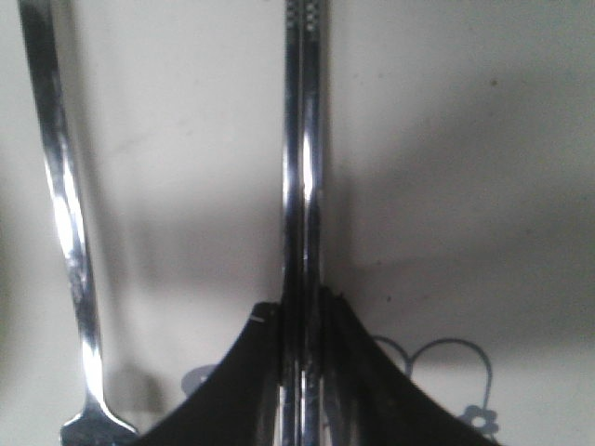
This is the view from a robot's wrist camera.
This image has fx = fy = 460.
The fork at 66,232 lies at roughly 12.2 centimeters from the camera.
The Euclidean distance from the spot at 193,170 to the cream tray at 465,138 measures 6.7 centimeters.
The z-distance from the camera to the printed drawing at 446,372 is 12.9 centimeters.
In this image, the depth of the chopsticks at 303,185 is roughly 11.4 centimeters.
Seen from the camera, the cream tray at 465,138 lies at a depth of 10.9 centimeters.
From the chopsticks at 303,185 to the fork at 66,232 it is 6.4 centimeters.
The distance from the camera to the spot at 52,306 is 13.2 centimeters.
